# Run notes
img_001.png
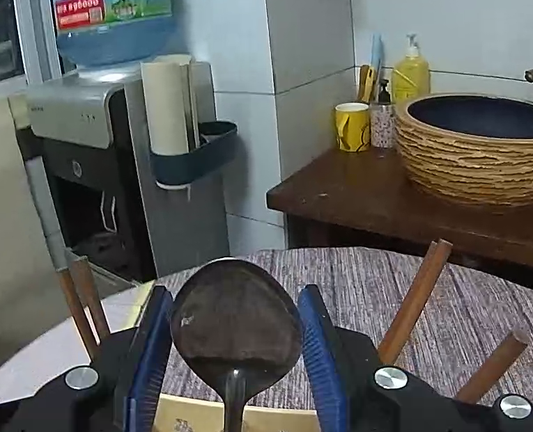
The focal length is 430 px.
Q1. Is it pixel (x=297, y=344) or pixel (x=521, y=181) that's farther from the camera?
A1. Pixel (x=521, y=181).

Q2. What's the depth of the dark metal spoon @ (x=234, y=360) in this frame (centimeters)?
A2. 11.5 centimetres.

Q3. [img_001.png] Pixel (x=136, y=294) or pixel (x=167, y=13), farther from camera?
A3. Pixel (x=167, y=13).

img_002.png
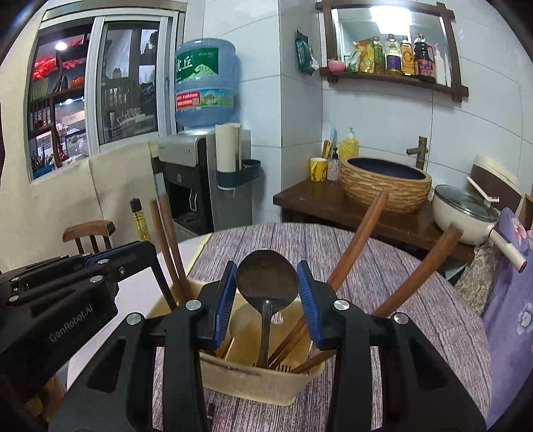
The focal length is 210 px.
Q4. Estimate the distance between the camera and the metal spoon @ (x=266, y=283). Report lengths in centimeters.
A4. 11.2 centimetres.

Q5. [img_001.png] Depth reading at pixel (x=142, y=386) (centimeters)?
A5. 8.1 centimetres.

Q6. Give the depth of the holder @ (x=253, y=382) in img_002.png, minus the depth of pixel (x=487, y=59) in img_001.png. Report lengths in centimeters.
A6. -76.0 centimetres.

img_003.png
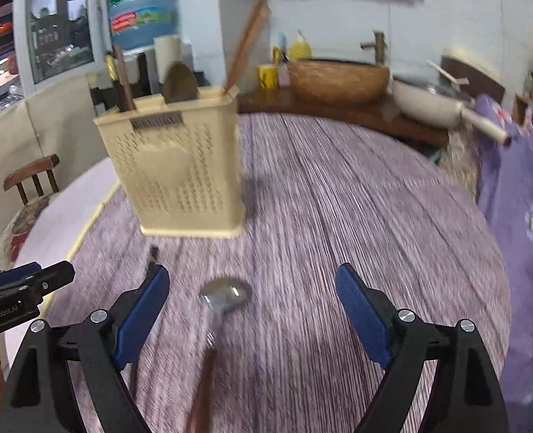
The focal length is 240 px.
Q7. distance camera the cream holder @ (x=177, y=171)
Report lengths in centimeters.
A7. 21.7 centimetres.

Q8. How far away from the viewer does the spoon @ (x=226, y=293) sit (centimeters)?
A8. 20.9 centimetres.

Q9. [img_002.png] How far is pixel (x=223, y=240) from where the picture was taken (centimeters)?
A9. 50.7 centimetres.

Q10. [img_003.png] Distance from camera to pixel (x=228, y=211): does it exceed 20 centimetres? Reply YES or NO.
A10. YES.

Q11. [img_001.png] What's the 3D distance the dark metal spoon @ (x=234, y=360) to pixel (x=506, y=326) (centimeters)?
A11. 45.0 centimetres.

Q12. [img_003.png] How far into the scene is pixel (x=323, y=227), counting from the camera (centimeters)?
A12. 28.0 centimetres.

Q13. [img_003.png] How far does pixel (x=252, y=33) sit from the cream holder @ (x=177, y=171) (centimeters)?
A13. 16.4 centimetres.

